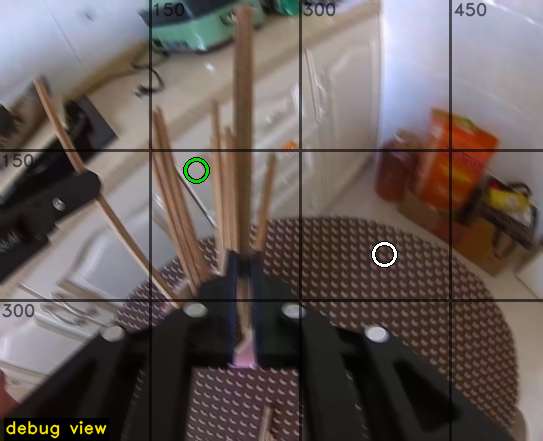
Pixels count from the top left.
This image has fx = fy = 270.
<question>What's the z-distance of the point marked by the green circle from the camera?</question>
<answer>Looking through the camera, the point marked by the green circle is about 481 mm away.</answer>
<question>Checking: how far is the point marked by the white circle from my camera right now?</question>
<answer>Seen from the camera, the point marked by the white circle lies at a depth of 310 mm.</answer>
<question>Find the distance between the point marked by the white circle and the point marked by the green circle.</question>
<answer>The actual distance between the point marked by the white circle and the point marked by the green circle is close to 357 mm.</answer>
